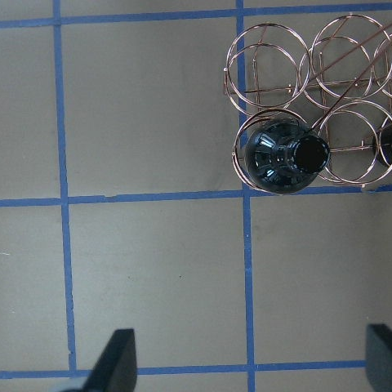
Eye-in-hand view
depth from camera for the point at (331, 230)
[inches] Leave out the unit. 19.5
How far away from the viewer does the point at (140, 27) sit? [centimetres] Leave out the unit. 50.3
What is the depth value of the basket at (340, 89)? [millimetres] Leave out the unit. 487
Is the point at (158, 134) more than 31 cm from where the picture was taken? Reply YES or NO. YES
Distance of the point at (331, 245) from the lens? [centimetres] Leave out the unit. 49.7
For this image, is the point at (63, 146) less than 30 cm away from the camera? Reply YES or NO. NO
